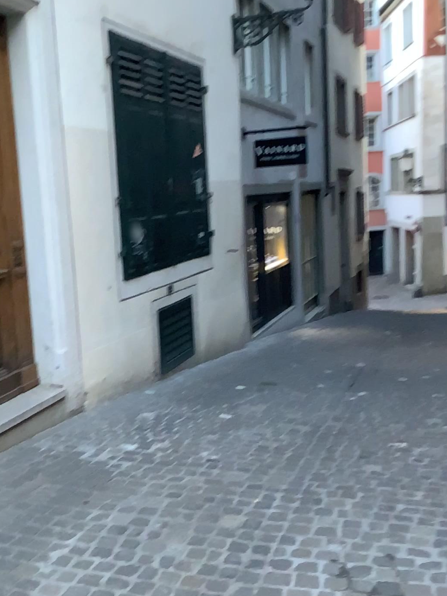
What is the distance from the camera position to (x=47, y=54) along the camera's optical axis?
4602 millimetres

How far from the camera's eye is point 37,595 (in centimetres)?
251

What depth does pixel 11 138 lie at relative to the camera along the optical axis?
4.59 meters

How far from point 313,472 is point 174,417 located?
1.39 m

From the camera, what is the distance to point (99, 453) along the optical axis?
404 centimetres

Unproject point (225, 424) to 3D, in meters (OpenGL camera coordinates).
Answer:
(0.01, -0.85, -4.68)

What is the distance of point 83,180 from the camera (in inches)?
194

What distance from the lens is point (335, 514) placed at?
315cm

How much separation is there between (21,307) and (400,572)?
3.07 metres

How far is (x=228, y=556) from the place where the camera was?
278cm

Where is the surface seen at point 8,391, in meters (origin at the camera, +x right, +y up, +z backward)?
(-1.42, -0.62, -4.53)

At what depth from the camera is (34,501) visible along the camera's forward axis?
330 cm

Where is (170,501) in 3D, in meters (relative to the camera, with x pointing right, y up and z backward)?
(-0.25, -0.97, -3.32)

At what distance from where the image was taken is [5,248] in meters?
4.53
